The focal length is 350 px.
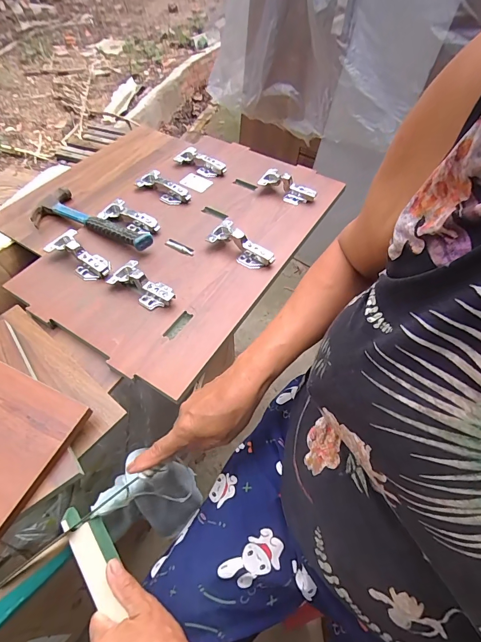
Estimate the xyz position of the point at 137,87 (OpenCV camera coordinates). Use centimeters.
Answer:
(-63.3, -143.0, 213.6)

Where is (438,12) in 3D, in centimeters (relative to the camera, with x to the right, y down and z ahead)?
(44.3, -69.1, 78.1)

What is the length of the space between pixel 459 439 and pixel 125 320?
0.45 meters

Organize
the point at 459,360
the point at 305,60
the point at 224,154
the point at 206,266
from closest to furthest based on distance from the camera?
1. the point at 459,360
2. the point at 206,266
3. the point at 224,154
4. the point at 305,60

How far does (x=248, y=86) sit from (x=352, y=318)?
1.26 metres

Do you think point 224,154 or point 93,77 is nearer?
point 224,154

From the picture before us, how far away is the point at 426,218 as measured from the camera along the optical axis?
0.21 meters

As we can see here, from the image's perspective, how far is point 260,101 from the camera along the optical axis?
118.2 cm

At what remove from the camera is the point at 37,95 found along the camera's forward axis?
1935 mm

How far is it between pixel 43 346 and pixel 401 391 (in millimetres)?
478

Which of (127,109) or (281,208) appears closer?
(281,208)

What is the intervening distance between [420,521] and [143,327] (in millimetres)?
412

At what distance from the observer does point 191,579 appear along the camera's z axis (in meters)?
0.37

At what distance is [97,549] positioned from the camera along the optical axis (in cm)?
35.5

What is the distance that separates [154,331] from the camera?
0.51m

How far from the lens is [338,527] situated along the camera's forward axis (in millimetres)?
290

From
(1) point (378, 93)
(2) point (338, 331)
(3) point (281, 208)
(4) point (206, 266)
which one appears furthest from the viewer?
(1) point (378, 93)

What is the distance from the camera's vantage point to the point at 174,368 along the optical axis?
48.2 cm

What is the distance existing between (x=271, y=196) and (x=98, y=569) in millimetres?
629

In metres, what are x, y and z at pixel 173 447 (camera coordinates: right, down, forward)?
(-0.071, 0.133, 0.366)

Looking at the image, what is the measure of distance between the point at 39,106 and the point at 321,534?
241.1 centimetres

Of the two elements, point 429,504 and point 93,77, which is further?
point 93,77

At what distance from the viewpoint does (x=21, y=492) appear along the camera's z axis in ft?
1.21
